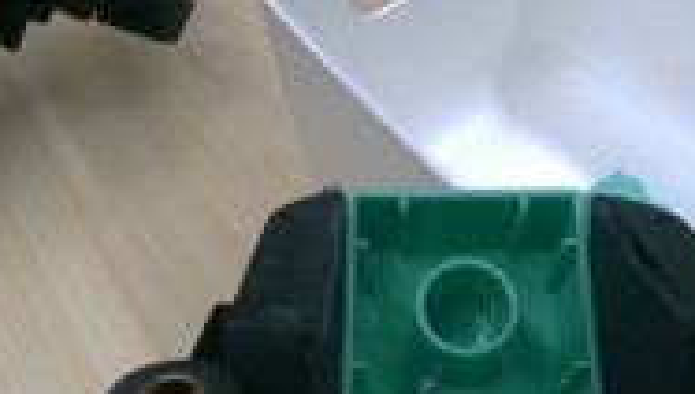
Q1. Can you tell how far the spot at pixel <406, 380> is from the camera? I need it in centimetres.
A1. The picture puts the spot at pixel <406, 380> at a depth of 10.3 centimeters.

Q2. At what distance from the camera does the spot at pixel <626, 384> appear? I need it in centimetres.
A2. The spot at pixel <626, 384> sits 8.5 centimeters from the camera.

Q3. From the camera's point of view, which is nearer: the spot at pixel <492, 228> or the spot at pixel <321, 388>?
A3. For the spot at pixel <492, 228> versus the spot at pixel <321, 388>, closer to the camera is the spot at pixel <321, 388>.

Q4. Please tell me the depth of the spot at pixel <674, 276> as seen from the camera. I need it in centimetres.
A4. The distance between the lens and the spot at pixel <674, 276> is 7.9 centimeters.

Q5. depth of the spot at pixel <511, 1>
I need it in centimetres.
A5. Relative to the camera, the spot at pixel <511, 1> sits at a depth of 35.7 centimeters.

